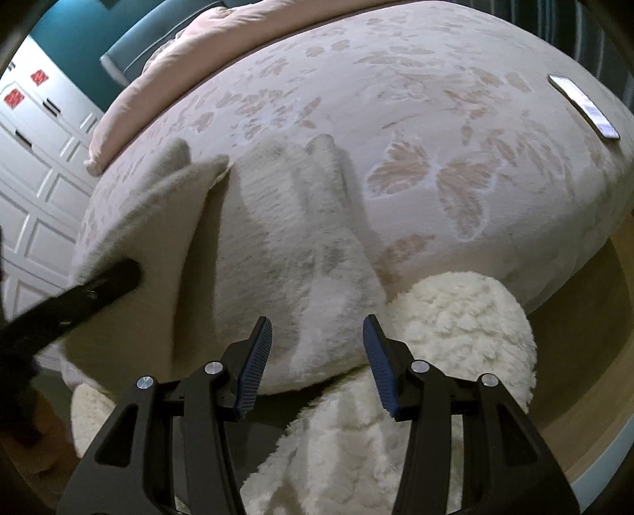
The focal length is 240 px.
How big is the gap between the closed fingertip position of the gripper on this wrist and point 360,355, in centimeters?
3.2

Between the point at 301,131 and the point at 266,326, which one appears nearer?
the point at 266,326

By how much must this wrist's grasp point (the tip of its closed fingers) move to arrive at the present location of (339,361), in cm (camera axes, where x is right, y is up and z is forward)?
(1.3, -2.3, 0.4)

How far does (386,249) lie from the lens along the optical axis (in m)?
0.185

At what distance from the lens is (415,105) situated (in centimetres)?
23.2

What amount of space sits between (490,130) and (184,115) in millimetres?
681

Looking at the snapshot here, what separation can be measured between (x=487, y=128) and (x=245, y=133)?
0.327 meters

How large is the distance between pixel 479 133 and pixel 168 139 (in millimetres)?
630

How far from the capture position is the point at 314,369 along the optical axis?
0.443ft

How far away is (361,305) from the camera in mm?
141

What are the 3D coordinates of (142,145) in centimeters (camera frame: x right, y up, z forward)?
(-55.0, 36.3, 57.5)

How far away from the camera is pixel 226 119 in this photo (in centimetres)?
38.2

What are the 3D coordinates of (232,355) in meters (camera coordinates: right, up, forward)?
(-0.032, -0.038, 0.086)

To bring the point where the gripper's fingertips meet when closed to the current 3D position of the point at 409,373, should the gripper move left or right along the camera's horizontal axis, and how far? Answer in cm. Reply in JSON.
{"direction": "right", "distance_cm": 3.1}

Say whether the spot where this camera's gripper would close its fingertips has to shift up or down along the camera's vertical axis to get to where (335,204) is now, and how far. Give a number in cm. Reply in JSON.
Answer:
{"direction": "up", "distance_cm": 7.7}

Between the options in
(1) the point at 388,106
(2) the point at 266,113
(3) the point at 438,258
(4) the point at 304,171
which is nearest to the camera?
(3) the point at 438,258

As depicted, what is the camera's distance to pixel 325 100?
0.954ft

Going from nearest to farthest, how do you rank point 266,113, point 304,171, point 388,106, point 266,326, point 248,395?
point 248,395
point 266,326
point 304,171
point 388,106
point 266,113

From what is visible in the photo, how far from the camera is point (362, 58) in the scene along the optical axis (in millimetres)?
322

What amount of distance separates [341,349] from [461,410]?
0.081 m

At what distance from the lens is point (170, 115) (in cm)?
57.7

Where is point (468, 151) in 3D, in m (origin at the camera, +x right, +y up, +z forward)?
(0.150, 0.105, 0.187)

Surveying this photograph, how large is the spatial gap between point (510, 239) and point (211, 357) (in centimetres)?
26.1

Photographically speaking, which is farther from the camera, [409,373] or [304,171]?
[304,171]

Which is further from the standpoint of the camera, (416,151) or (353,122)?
(353,122)

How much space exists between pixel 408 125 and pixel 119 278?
287 millimetres

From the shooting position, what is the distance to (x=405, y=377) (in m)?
0.074
